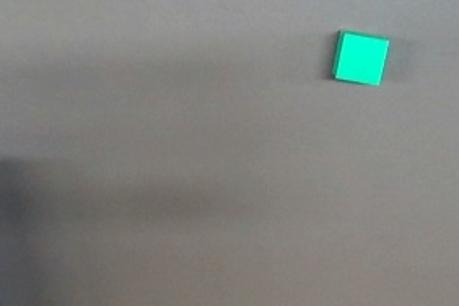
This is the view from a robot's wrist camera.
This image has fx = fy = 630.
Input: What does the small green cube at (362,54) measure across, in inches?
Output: 1.4 inches
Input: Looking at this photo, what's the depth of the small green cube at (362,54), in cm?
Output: 48.9 centimetres
